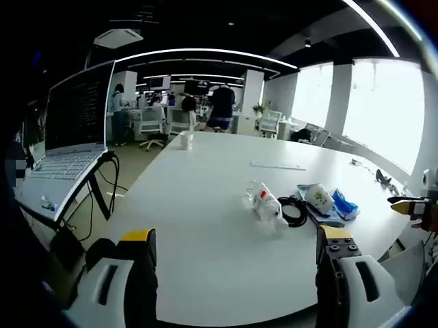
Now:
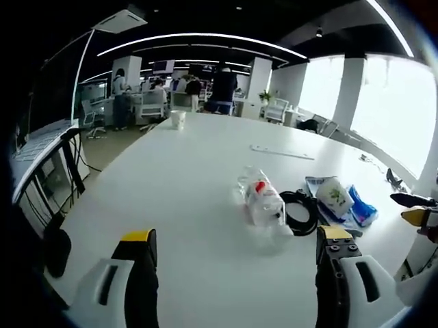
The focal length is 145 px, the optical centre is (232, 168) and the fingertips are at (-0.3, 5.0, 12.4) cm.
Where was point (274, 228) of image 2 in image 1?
[274, 222]
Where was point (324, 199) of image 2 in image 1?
[311, 201]
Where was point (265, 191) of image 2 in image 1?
[266, 197]
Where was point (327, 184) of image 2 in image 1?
[312, 189]
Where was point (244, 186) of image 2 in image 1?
[252, 195]
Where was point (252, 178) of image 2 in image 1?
[257, 189]
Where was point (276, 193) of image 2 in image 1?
[274, 198]
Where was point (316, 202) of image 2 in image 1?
[305, 203]
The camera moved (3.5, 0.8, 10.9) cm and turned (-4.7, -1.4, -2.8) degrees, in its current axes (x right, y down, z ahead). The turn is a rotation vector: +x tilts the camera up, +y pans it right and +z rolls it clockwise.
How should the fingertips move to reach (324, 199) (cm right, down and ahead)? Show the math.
Same point in image 1: (311, 201)
Lens distortion: too large to triangulate
Estimated depth ~ 27.1 cm
Right of the camera ~ 20.4 cm
Down from the camera ~ 6.9 cm
Offset = (right, down, depth) - fingertips = (20.4, 6.9, 27.1) - (-0.3, 5.0, 12.4) = (20.7, 1.9, 14.7) cm
Between the fingers? no
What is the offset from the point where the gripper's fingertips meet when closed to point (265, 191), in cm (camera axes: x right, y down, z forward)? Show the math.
Same point in image 1: (266, 197)
Lens distortion: small
Corrected for the turn = (266, 197) rotated by (4.7, 1.4, 2.8) degrees = (268, 187)
Parallax in y = 187 - 191 = -4 px, too small to triangulate
Estimated depth ~ 23.9 cm
Right of the camera = (x - centre x) * depth / focal length = (265 - 232) * 23.9 / 145 = 5.4 cm
Down from the camera = (y - centre y) * depth / focal length = (191 - 168) * 23.9 / 145 = 3.8 cm
Offset = (right, down, depth) - fingertips = (5.4, 3.8, 23.9) - (-0.3, 5.0, 12.4) = (5.7, -1.2, 11.5) cm
Between the fingers? no
